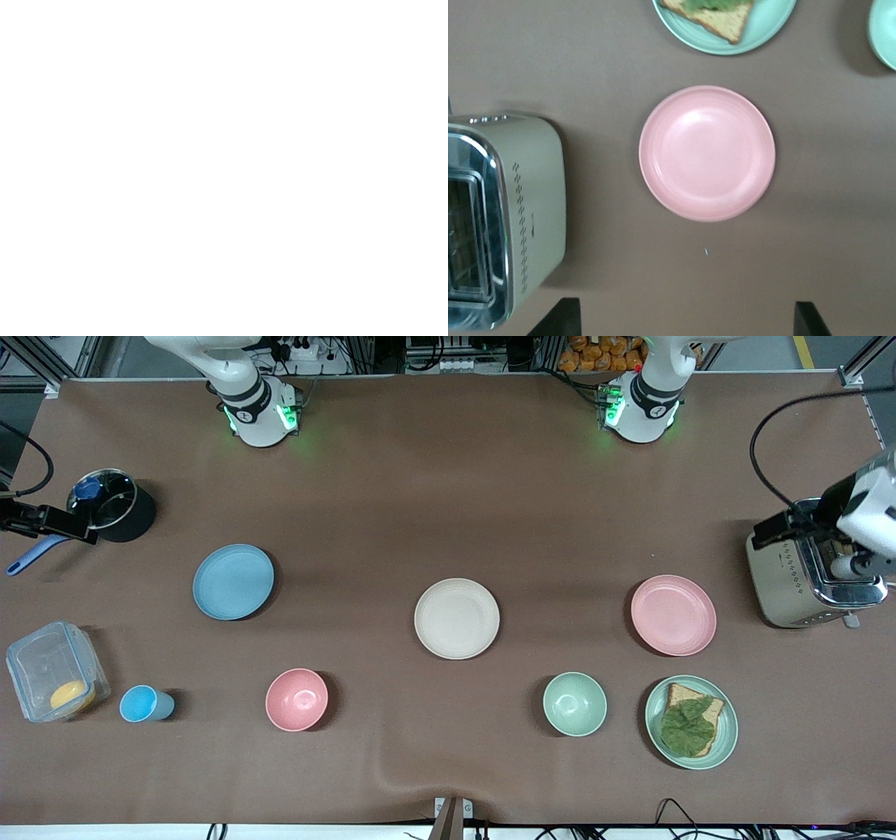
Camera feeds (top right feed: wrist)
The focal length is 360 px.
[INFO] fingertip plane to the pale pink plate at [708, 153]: 0.389 meters
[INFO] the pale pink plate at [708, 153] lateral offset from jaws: 0.006 meters right
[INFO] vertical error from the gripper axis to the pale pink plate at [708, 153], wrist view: 0.074 meters up
